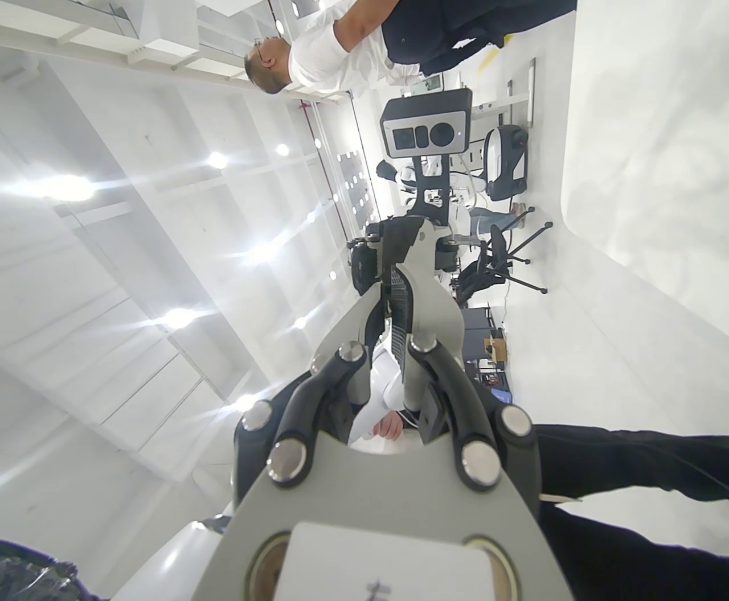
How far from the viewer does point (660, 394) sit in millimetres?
1198

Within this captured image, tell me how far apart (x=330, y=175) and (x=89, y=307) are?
4812mm

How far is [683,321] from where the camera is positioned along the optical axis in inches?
40.98

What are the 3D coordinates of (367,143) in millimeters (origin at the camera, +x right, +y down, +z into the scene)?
(-476, -3497, 6420)

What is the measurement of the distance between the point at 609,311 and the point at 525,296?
1.58 m

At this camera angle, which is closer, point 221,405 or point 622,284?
point 622,284

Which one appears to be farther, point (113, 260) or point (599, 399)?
point (113, 260)

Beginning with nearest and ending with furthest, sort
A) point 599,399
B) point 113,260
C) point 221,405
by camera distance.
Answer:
point 599,399, point 113,260, point 221,405

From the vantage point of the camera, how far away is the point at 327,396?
0.234 feet

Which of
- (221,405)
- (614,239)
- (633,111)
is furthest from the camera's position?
(221,405)

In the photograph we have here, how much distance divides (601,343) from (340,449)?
2139 mm

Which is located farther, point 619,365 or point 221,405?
point 221,405

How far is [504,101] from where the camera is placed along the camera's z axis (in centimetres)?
233.7

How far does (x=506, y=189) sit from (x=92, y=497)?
215.54 inches

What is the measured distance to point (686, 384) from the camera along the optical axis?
1.06 metres

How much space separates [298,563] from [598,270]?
6.715ft

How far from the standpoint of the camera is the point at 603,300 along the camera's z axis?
1564 millimetres

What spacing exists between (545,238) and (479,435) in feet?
8.91

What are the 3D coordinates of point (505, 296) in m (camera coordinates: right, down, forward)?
(1.880, 0.238, 3.989)

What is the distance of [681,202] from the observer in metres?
0.20

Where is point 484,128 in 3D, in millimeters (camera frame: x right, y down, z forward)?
(1186, -1839, 3040)

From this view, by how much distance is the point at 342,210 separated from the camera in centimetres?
643.1

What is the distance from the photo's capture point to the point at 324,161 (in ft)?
19.86
